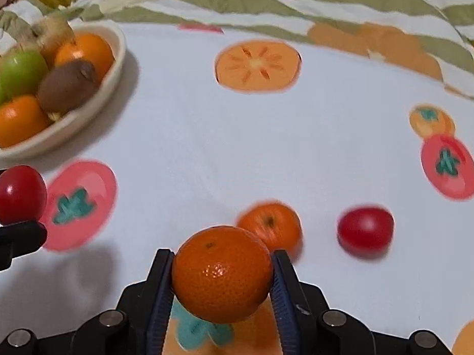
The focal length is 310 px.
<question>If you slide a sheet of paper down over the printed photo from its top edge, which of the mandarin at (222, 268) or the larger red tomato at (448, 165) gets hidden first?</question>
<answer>the larger red tomato</answer>
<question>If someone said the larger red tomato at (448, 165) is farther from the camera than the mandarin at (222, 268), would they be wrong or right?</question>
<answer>right</answer>
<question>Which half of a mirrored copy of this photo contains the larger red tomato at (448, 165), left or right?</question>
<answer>left</answer>
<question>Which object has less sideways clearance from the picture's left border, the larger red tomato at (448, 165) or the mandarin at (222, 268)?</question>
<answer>the mandarin</answer>
